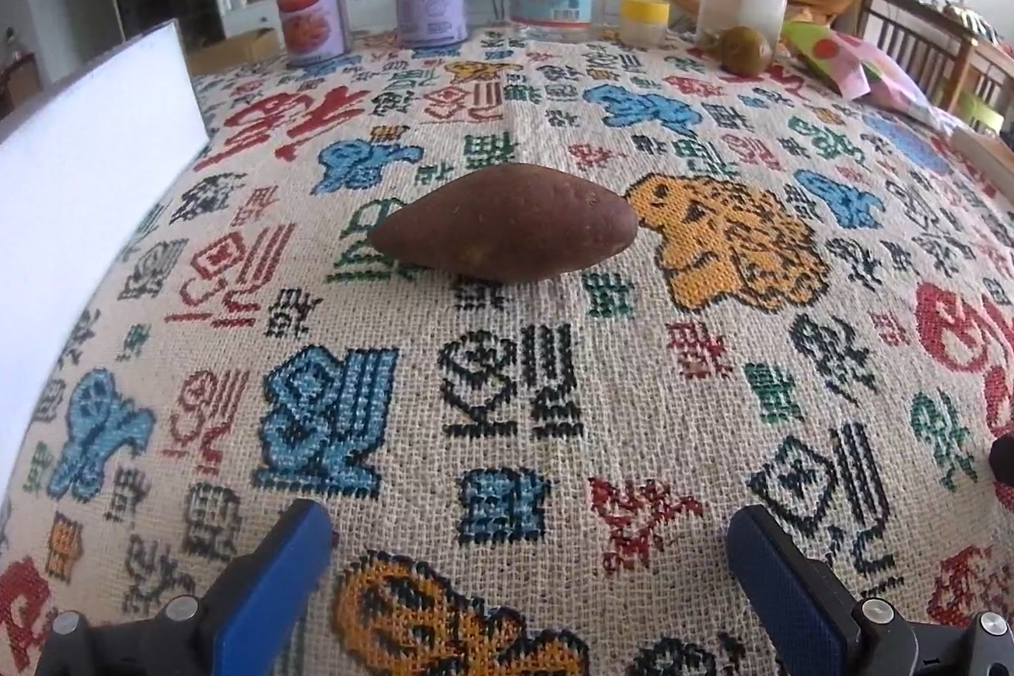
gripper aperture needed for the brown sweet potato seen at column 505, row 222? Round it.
About 4 cm
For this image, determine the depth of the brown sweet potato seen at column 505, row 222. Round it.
About 14 cm
